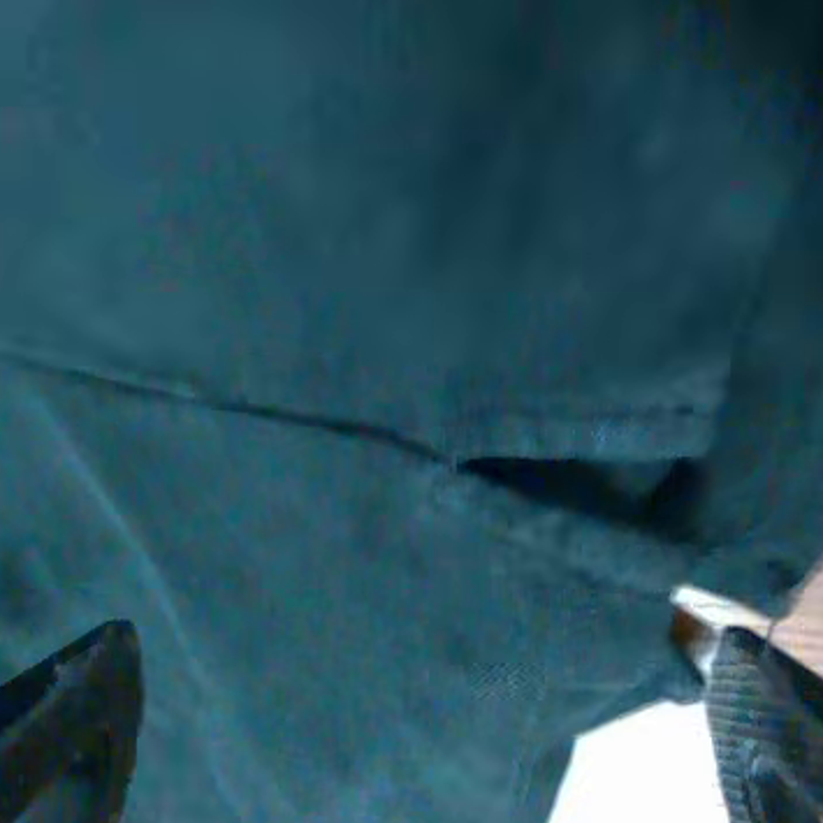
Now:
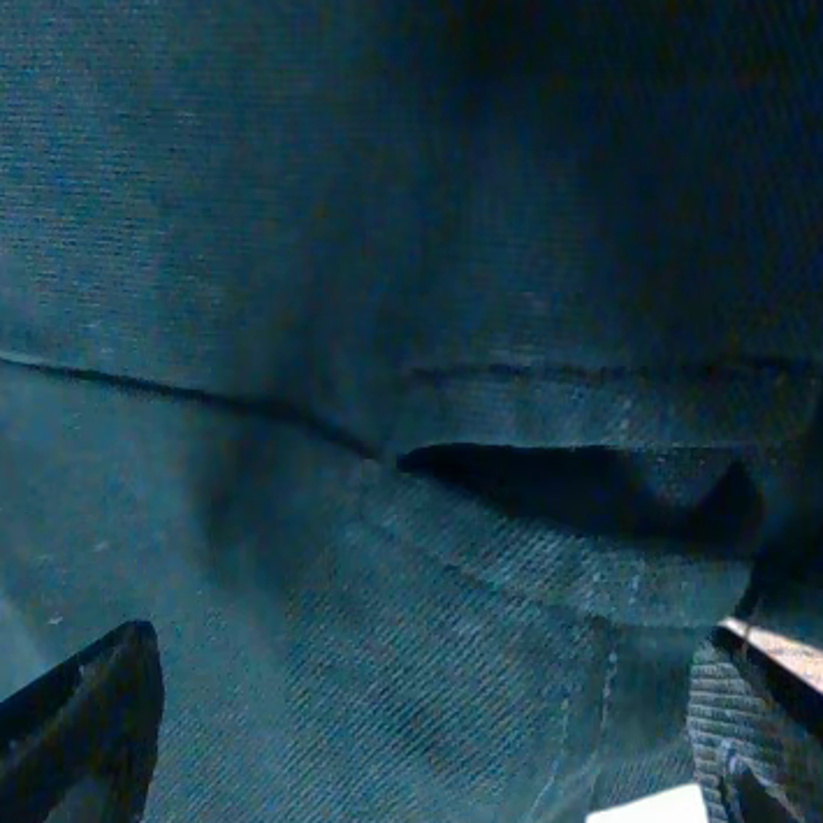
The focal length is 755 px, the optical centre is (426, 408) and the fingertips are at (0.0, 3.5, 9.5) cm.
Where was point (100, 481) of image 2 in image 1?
[239, 478]
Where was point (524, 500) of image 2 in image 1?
[538, 492]
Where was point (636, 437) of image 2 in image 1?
[606, 454]
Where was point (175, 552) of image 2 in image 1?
[291, 528]
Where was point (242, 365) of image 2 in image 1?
[352, 402]
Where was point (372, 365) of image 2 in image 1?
[443, 404]
